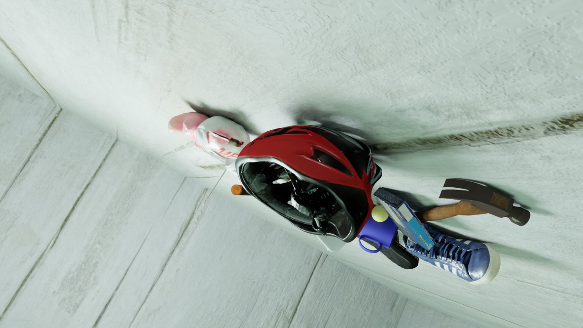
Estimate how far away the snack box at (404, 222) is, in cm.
86.4
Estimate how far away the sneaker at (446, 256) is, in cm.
90.5
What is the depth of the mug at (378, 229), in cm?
103.2
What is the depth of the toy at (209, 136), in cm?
96.3
